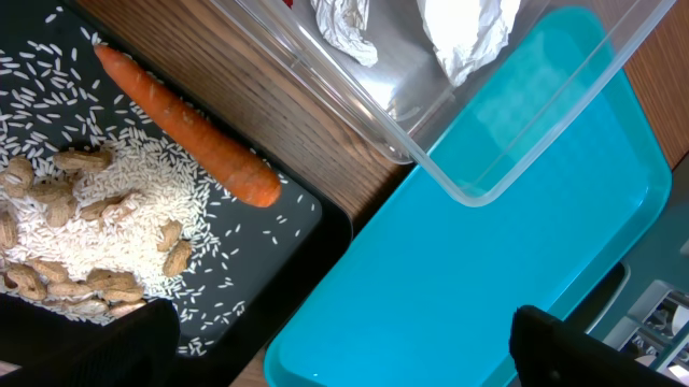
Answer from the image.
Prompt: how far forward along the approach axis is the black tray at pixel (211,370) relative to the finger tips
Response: About 11.2 cm along the axis.

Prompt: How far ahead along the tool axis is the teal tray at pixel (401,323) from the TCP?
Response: The teal tray at pixel (401,323): 18.1 cm.

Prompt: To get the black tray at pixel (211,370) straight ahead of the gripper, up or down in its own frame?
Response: It's down.

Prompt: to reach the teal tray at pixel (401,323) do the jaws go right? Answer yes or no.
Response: Yes.

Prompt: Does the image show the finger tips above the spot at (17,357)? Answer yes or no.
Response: Yes.

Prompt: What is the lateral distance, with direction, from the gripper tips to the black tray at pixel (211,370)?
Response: 10.4 cm to the left or so.

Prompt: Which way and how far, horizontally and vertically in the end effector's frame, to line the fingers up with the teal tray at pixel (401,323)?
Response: Go 5.4 cm to the right and 19.1 cm down.

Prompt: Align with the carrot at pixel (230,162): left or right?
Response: left

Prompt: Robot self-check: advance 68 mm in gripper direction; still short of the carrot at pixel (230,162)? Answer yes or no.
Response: Yes.

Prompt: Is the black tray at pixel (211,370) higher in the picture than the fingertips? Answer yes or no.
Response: No.

